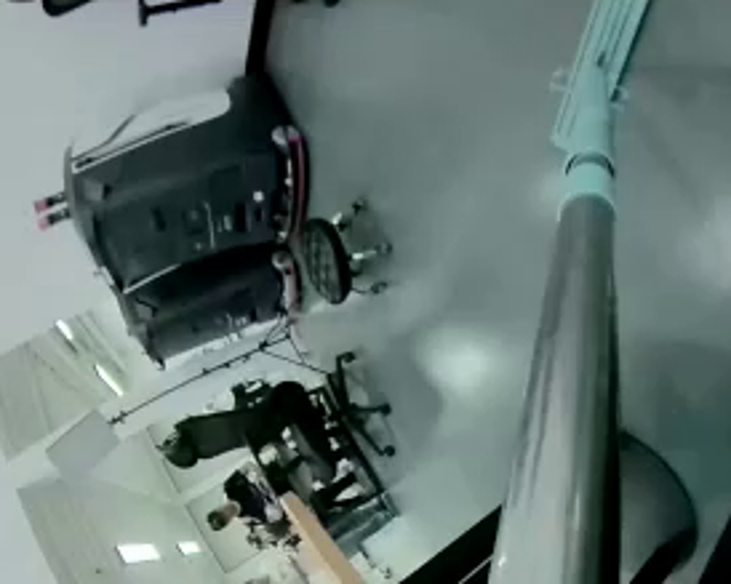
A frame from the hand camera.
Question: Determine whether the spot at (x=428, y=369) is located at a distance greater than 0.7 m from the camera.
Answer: yes

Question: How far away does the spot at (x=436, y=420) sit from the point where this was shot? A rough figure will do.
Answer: Seen from the camera, the spot at (x=436, y=420) lies at a depth of 1.7 m.

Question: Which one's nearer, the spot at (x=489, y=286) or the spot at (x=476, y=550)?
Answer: Between the spot at (x=489, y=286) and the spot at (x=476, y=550), the one closer to the camera is the spot at (x=476, y=550).

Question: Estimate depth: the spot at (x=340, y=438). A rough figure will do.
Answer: The estimated depth of the spot at (x=340, y=438) from the camera is 2.6 m.

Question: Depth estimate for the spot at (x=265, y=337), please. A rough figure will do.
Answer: The spot at (x=265, y=337) sits 3.0 m from the camera.

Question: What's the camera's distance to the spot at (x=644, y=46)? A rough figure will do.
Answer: The spot at (x=644, y=46) appears at a camera distance of 0.6 m.

